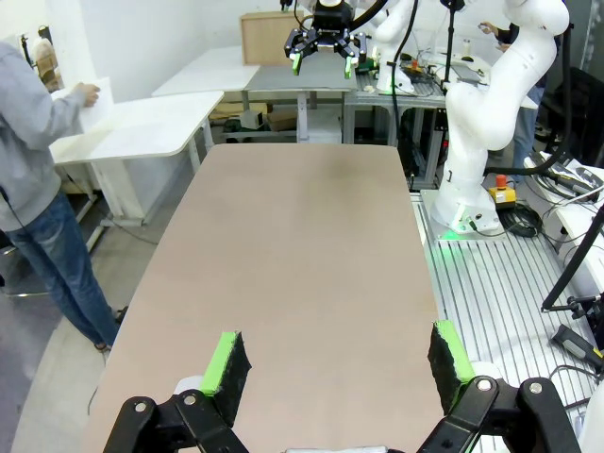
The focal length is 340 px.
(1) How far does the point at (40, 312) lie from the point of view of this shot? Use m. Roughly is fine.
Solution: Roughly 1.68 m.
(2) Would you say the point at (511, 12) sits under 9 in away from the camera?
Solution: No.
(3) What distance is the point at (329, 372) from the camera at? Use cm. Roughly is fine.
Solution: Roughly 52 cm.
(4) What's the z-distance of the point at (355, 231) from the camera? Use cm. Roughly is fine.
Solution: Roughly 77 cm.
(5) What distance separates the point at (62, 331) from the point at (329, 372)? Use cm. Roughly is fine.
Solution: Roughly 184 cm.
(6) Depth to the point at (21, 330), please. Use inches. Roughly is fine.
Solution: Roughly 62 in.
